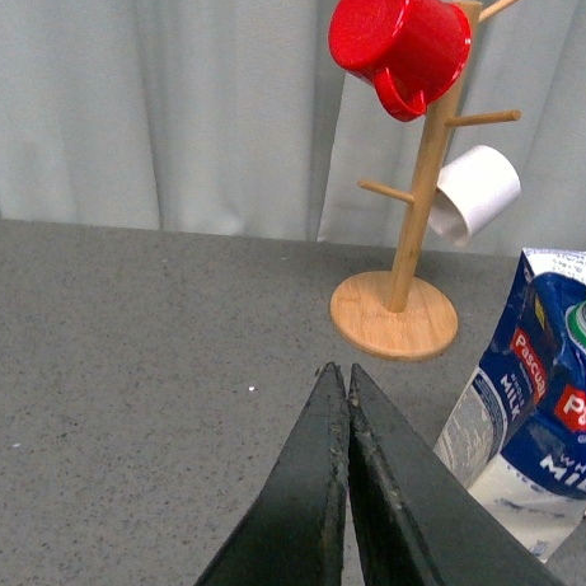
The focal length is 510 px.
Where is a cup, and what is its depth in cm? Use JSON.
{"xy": [477, 186], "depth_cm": 43.6}
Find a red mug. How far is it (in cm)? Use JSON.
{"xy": [401, 40], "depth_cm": 30.9}
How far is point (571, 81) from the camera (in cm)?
52.0
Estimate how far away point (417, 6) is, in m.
0.31
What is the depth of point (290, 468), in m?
0.07
